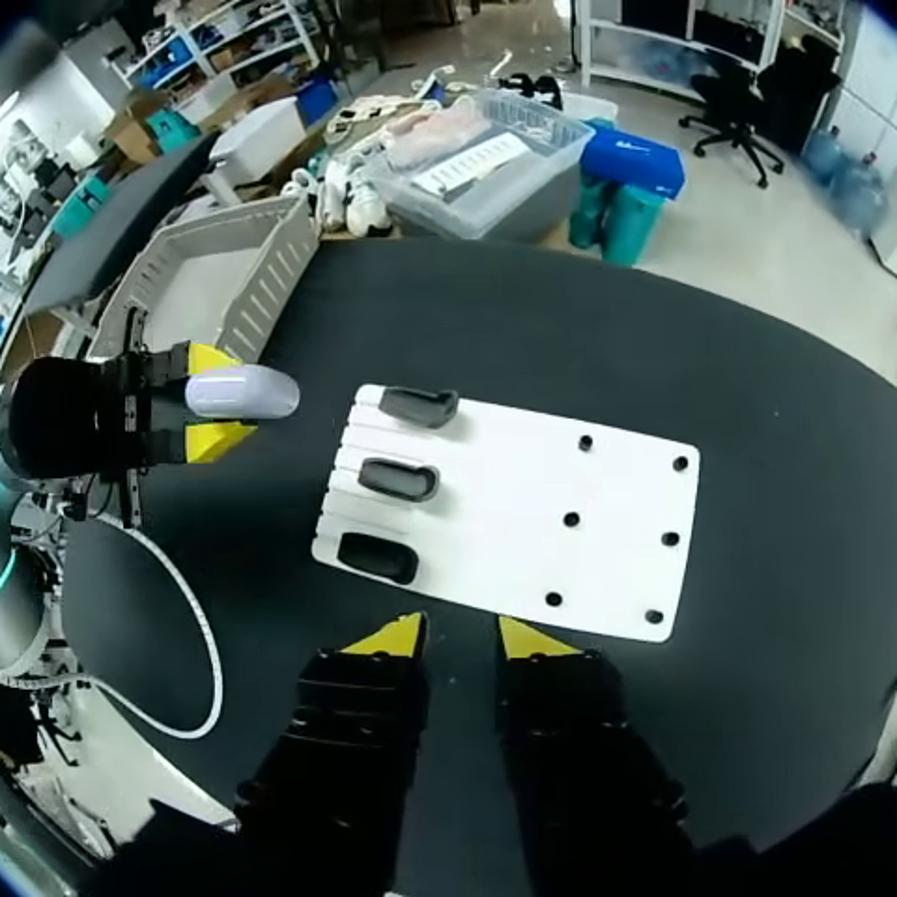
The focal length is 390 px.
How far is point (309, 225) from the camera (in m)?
0.379
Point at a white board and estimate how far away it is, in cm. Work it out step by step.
Position in the image: (496, 546)
Opposite edges: (488, 610), (528, 412)
Apparent span = √((528 - 488)² + (610 - 412)²) = 202 px
Physical span ≈ 15.7 cm
Depth = focal length · physical span / apparent span = 390 · 15.7 / 202 = 30.3 cm
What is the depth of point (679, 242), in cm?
118.9
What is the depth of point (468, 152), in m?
0.560
